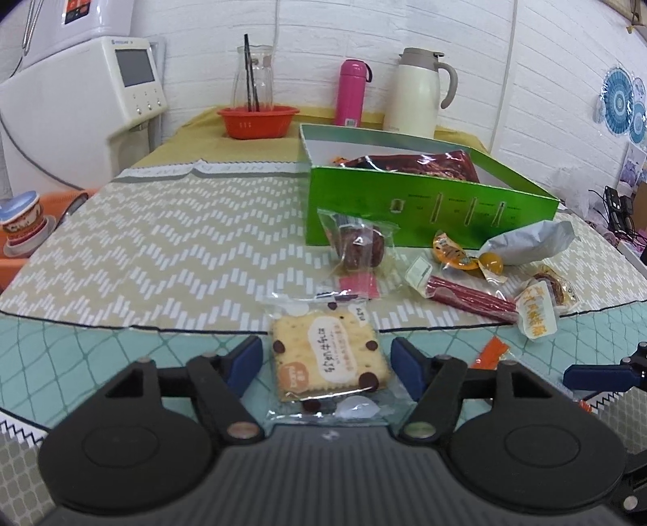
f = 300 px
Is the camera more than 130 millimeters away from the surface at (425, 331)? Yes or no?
Yes.
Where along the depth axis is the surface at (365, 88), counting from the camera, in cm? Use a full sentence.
The z-distance from the camera to the surface at (365, 88) is 68.8 centimeters.
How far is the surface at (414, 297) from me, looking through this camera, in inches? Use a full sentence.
The distance from the camera to the surface at (414, 297) is 8.6 inches.
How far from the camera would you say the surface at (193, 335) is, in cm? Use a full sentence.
From where the picture was taken, the surface at (193, 335) is about 16.6 centimeters away.
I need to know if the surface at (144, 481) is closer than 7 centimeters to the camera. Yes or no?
Yes.
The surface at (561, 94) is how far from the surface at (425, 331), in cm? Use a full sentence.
The vector from the surface at (425, 331) to the surface at (561, 94) has a length of 110.6 centimeters.
